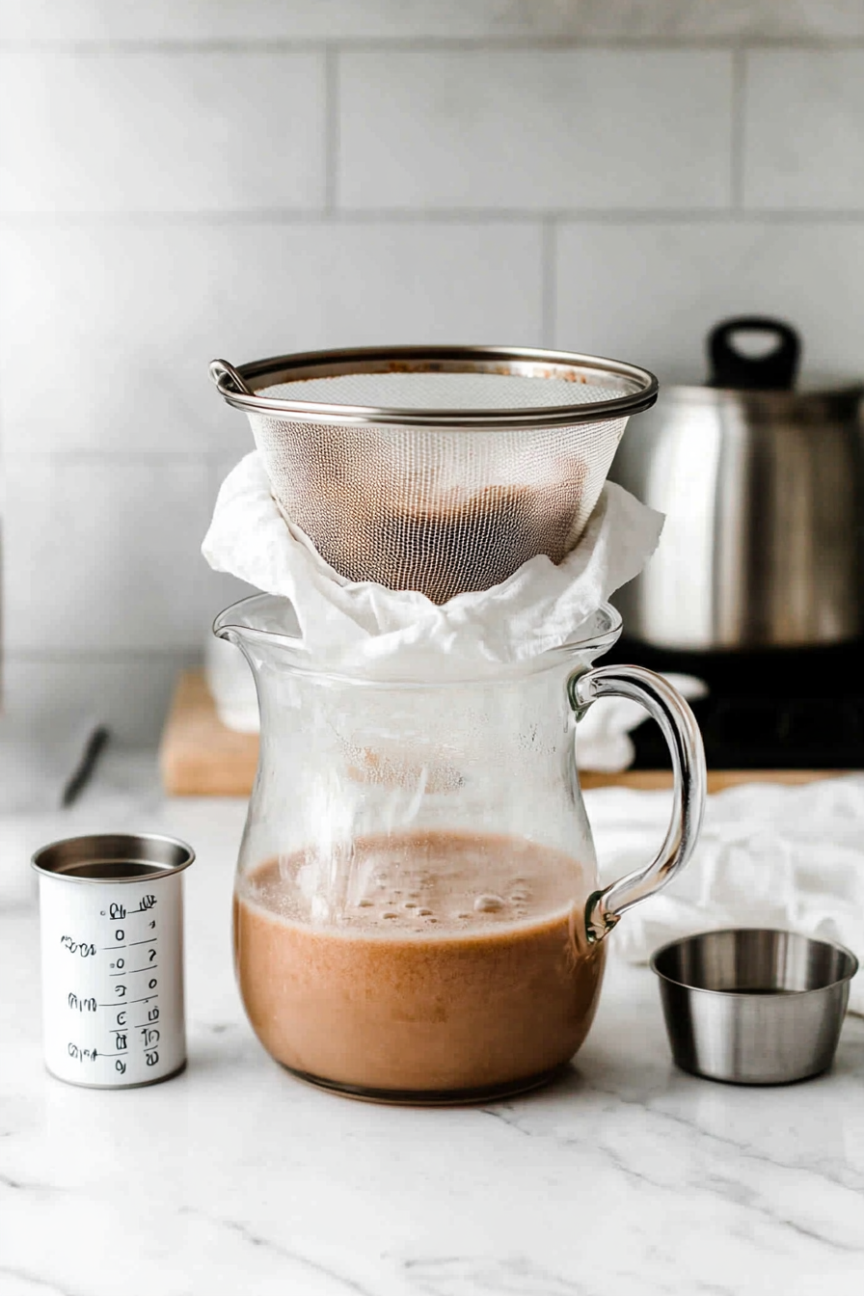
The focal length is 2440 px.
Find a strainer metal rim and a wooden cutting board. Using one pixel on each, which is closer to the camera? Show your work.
Strainer metal rim: pixel (436, 362), depth ≈ 92.7 cm
Wooden cutting board: pixel (237, 753), depth ≈ 125.8 cm
Depths: 92.7 < 125.8
Closer: strainer metal rim
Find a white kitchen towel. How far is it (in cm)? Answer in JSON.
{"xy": [408, 612], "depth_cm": 81.5}
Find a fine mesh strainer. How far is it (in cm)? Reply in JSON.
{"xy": [436, 455], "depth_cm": 81.8}
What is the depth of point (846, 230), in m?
1.446
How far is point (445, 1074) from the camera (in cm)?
83.5
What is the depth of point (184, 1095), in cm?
86.0
